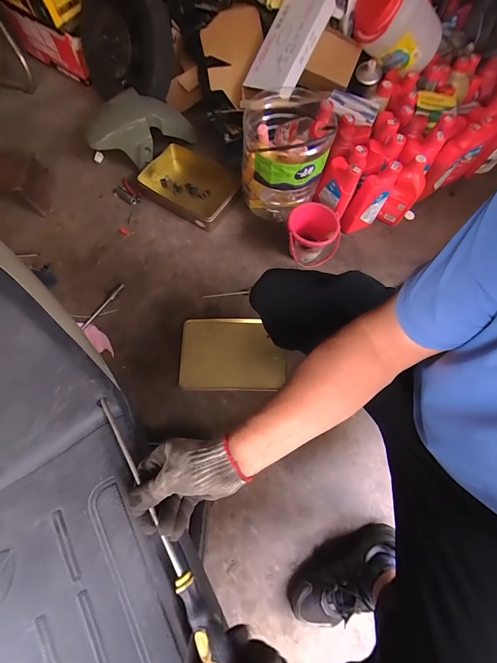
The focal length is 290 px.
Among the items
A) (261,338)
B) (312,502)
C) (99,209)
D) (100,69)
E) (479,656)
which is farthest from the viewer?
(100,69)

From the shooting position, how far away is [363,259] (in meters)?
1.00

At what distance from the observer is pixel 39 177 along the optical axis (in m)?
0.98

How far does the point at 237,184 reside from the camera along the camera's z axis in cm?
117.2

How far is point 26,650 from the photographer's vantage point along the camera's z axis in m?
0.32

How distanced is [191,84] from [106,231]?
700mm

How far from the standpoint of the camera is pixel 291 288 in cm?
56.7

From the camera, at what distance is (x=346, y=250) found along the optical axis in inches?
39.44

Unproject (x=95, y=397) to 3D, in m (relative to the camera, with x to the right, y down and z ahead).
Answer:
(-0.196, 0.084, 0.369)

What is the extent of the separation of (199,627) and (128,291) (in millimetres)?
811

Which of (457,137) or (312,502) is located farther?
(457,137)

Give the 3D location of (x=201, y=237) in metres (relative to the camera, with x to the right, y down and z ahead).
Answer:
(-0.162, -0.323, 0.996)

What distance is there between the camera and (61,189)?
102.3 cm

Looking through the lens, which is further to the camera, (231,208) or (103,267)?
(231,208)

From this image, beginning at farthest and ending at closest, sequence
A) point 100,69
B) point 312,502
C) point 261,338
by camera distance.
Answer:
point 100,69, point 261,338, point 312,502

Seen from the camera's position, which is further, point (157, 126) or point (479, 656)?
point (157, 126)

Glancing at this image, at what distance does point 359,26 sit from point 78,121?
107.2cm

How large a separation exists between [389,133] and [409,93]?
0.23 meters

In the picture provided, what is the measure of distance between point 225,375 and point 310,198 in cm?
64.4

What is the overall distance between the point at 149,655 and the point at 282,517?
0.46 metres

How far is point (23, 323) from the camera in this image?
0.27m

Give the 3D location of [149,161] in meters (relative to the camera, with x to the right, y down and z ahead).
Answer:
(-0.361, -0.619, 1.058)

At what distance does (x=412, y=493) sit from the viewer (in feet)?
1.35
